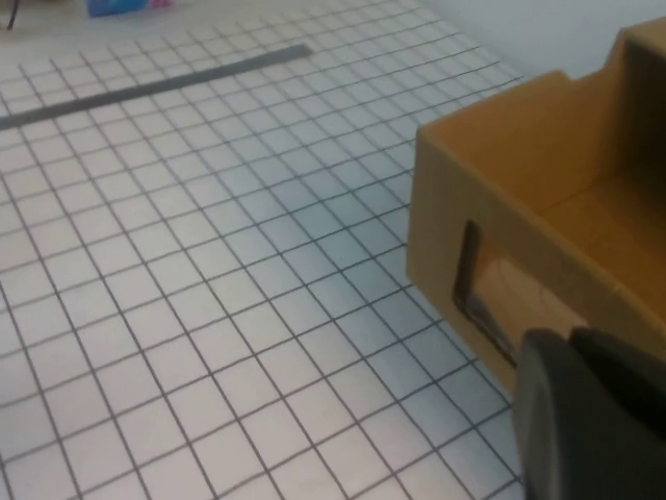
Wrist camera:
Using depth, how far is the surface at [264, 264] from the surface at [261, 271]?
~0.9 cm.
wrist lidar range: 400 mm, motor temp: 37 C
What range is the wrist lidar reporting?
The wrist lidar reports 400 mm.
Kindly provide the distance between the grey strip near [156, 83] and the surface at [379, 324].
~43.2 cm.
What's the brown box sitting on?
the white gridded surface
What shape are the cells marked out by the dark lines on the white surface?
They're squares, laid out in a regular grid.
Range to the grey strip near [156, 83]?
~76.5 cm.
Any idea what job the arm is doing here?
It's not clear from this frame, but it may be moving something into or out of the open brown box.
